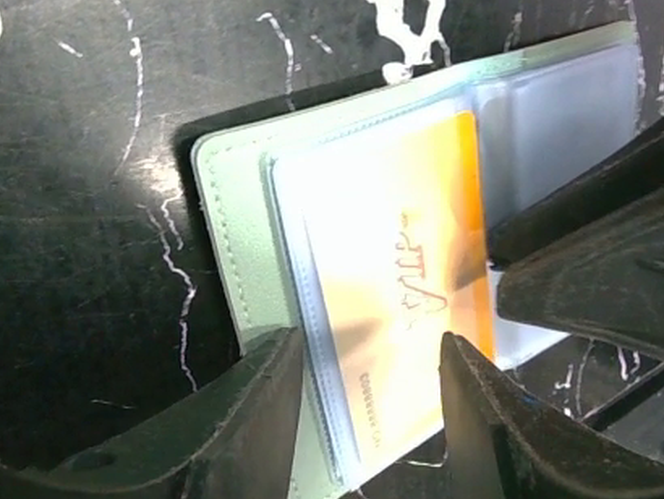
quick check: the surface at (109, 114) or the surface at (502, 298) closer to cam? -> surface at (109, 114)
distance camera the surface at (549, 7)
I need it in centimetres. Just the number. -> 18.4
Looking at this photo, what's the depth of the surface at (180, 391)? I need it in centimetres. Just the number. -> 14.9
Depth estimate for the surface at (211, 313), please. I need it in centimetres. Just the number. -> 14.8
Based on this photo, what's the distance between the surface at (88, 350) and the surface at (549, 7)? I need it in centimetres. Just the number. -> 15.5
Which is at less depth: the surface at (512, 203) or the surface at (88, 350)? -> surface at (88, 350)
